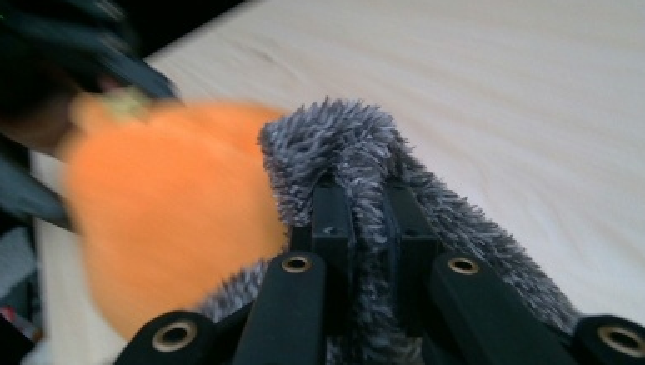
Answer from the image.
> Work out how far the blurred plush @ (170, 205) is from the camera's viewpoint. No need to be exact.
About 12 cm.
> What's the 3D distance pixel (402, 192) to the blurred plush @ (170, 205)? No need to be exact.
About 7 cm.
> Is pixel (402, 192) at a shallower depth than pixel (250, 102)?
Yes.
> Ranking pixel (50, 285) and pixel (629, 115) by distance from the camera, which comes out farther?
Pixel (50, 285).
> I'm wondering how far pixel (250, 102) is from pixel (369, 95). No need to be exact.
About 11 cm.
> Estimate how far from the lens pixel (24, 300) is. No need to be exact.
About 124 cm.
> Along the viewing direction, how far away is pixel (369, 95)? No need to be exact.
About 29 cm.
